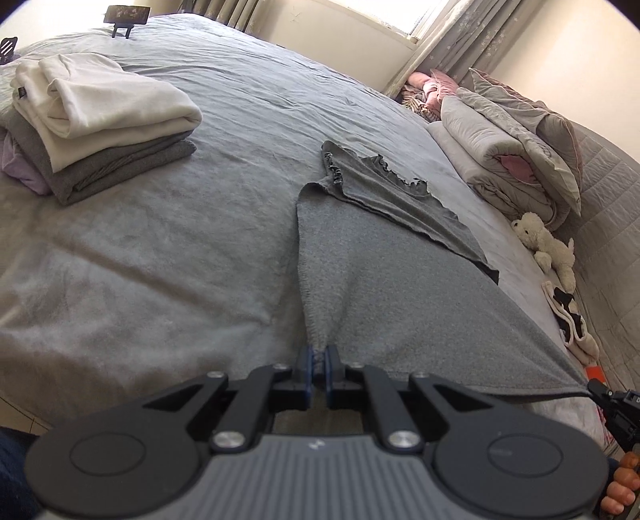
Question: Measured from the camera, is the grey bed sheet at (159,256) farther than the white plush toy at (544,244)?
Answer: no

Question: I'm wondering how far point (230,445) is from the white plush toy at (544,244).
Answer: 1.001m

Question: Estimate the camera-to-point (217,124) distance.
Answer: 0.367m

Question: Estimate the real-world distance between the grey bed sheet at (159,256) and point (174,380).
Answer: 0.097m

